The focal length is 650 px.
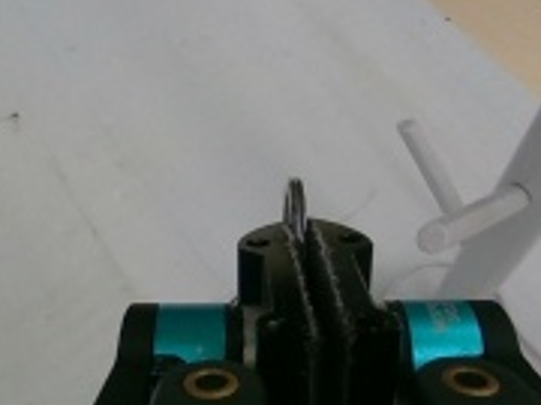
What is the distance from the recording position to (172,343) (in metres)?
0.086

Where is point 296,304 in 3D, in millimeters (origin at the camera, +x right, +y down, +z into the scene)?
(3, 14, 88)

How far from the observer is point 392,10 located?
0.409 metres

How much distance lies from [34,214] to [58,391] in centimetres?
9.9

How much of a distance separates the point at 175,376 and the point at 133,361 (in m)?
0.015

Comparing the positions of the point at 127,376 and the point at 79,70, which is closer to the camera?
the point at 127,376

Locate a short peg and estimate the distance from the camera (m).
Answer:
(473, 217), 0.173 m

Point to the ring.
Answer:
(293, 205)

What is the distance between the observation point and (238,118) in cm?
37.3

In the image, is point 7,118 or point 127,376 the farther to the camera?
point 7,118

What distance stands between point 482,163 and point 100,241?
0.673 feet

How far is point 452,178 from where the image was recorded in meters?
0.352

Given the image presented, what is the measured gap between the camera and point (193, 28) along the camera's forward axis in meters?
0.406

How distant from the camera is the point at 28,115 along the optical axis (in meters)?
0.377

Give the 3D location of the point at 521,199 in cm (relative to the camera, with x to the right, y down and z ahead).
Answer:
(6.7, 0.0, 18.0)

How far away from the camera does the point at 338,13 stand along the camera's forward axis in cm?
40.9

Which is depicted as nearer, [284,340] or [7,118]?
[284,340]

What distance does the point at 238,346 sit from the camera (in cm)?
8.6

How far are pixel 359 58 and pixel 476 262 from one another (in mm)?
193
